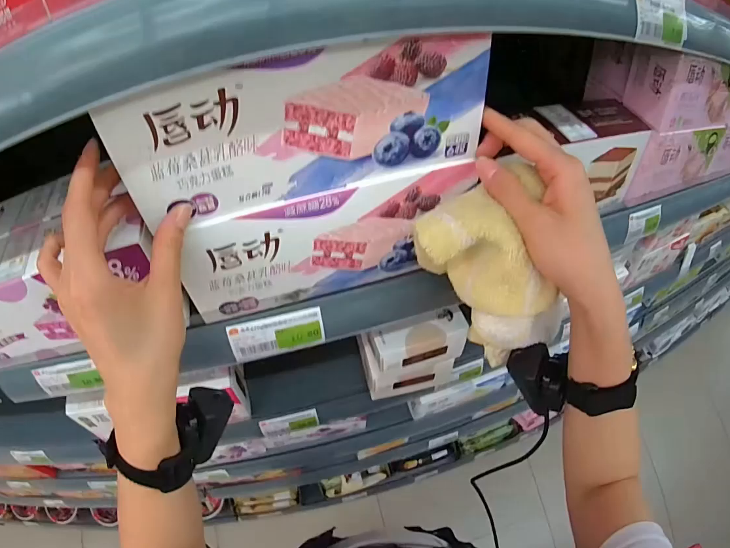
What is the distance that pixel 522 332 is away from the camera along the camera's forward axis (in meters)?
0.28

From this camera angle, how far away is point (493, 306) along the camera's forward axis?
10.57 inches

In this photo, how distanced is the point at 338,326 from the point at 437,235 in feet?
0.48

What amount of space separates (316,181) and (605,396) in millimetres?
260

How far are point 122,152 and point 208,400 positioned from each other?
19.1 cm

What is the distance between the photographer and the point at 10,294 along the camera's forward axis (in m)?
0.21

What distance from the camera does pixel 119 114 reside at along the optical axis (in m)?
0.16

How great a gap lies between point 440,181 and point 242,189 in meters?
0.14

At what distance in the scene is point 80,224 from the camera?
16.6cm

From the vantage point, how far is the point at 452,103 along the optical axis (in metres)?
0.24

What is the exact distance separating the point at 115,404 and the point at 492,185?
10.63 inches

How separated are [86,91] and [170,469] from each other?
23.7cm

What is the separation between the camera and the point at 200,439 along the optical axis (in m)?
0.27

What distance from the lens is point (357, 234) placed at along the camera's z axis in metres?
0.29

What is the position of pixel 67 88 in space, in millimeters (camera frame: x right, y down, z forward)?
(-126, -83, 127)

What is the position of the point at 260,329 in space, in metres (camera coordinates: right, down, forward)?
(-0.087, 0.047, 0.327)

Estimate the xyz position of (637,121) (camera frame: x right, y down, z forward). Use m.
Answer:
(0.305, -0.155, 0.340)

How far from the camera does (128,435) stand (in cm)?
20.3
